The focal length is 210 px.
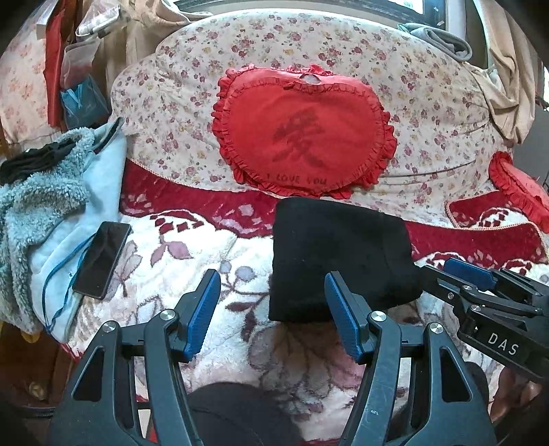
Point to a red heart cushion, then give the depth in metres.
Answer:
(305, 134), 0.407 metres

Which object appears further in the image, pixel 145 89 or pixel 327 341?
pixel 145 89

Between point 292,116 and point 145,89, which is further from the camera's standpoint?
point 145,89

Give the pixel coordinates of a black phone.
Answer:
(103, 259)

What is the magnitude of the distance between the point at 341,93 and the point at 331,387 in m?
0.498

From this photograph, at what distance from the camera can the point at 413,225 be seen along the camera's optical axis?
0.372m

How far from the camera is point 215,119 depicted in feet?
1.570

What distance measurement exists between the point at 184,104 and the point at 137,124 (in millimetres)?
209

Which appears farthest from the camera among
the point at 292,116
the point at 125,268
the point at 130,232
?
the point at 292,116

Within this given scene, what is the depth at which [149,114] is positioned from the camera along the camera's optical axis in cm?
54.4

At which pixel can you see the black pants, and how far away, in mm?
[338,257], 237 mm

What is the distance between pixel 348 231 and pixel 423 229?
0.243 m

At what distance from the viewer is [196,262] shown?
0.290 meters

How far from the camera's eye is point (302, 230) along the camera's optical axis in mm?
251

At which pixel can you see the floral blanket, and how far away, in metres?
[192, 261], 0.292 metres

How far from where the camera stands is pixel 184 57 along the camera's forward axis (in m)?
0.474

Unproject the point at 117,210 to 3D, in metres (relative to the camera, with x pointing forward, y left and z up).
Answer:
(0.358, 0.326, 0.030)

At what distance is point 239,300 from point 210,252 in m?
0.086

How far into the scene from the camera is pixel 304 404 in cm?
17.8

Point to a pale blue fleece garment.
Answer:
(48, 206)

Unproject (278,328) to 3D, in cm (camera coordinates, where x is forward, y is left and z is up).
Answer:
(22.6, -0.7, -12.1)

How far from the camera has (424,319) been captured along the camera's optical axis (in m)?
0.220
